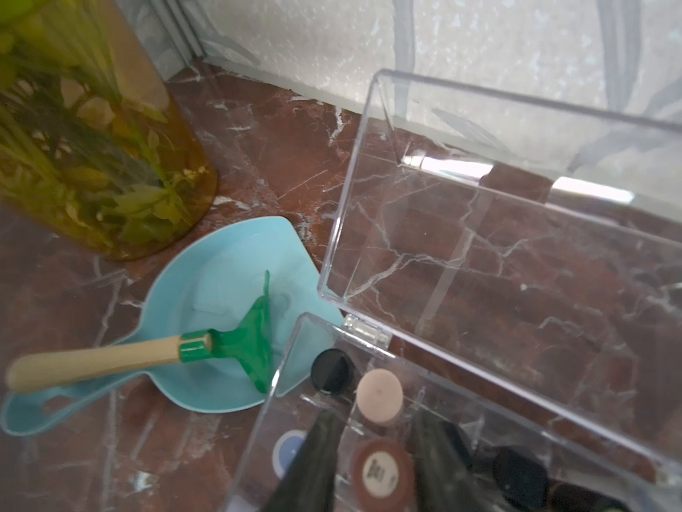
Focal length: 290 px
<question>If a spotlight sweeping sideways lit the lipsticks first and then the amber vase, which way was it moving, left or right?</question>
<answer>left</answer>
<question>For the shortest reach from an image edge to the amber vase, should the arm enter from the left or right edge?</question>
<answer>left</answer>
<question>Comparing closeness to the camera, which of these claims is a mistake: the amber vase is nearer or the lipsticks is nearer?</question>
<answer>the amber vase is nearer</answer>
<question>Suppose the wrist-camera picture is spun 180 degrees. Of the amber vase or the lipsticks, which ends up closer to the image's bottom?</question>
<answer>the amber vase</answer>
